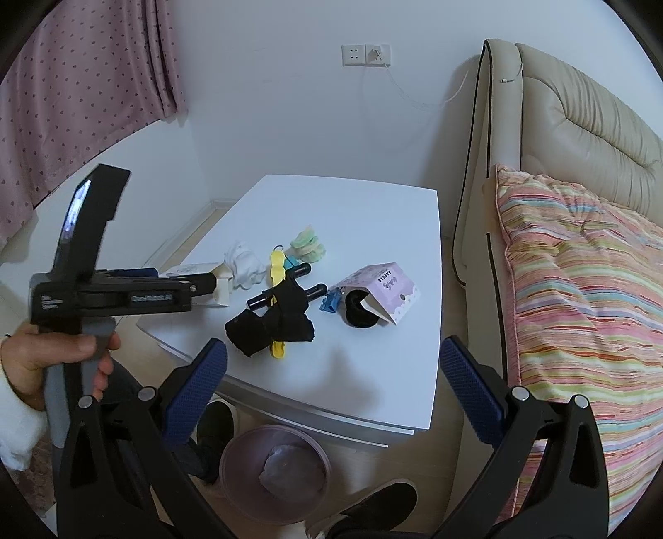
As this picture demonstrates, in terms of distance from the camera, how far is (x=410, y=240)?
0.33 meters

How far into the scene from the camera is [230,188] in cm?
125.2

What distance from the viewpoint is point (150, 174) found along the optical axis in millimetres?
901

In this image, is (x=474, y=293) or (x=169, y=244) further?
(x=169, y=244)

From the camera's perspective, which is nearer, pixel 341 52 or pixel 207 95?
pixel 341 52

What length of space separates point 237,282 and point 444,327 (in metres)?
0.70

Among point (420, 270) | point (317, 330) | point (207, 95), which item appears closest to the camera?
point (317, 330)

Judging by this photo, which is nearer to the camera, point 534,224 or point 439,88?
point 534,224

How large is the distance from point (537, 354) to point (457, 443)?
391mm

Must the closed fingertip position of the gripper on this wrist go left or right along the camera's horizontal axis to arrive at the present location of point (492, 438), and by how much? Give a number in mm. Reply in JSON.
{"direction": "right", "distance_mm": 52}

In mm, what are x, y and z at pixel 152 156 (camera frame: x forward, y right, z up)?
(883, -831, 522)

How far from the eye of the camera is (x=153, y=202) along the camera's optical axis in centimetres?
96.3

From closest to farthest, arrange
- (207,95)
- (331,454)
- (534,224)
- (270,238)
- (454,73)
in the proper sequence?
(270,238), (534,224), (331,454), (454,73), (207,95)

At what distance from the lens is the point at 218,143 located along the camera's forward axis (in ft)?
3.50

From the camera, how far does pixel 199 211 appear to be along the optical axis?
4.170 feet

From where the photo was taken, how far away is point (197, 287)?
0.18 metres

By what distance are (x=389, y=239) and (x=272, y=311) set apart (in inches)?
7.51

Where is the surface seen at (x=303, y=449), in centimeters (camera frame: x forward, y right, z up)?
(49.2, -6.7, -42.6)

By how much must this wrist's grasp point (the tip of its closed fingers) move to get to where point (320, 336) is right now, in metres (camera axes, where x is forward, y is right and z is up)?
(0.111, -0.012, -0.028)

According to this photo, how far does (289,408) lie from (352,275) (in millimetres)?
161

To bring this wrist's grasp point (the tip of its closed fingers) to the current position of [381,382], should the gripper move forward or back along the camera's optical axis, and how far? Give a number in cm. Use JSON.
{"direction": "forward", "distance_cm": 7.4}

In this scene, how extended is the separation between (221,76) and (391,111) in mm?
754

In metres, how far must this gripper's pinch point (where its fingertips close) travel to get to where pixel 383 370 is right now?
0.11

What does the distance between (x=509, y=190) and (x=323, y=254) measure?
1.615 feet

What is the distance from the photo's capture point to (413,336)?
0.23m

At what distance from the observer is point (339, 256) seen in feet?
1.04

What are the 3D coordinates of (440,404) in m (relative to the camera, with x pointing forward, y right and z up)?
(0.583, 0.299, -0.372)
